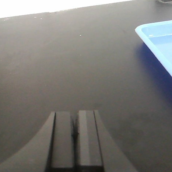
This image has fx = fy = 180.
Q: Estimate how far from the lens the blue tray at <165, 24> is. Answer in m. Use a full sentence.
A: The camera sees the blue tray at <165, 24> at a depth of 0.456 m.
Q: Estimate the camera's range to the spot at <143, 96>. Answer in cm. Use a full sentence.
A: From the lens, the spot at <143, 96> is about 30.6 cm away.
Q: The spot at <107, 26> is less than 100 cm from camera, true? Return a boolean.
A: True
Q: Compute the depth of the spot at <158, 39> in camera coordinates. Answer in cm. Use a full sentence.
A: The distance from the camera to the spot at <158, 39> is 45.1 cm.
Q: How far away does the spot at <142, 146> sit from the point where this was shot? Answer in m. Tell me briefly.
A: The depth of the spot at <142, 146> is 0.237 m.
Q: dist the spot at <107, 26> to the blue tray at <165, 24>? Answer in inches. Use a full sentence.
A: A string stretched from the spot at <107, 26> to the blue tray at <165, 24> would measure 6.5 in.
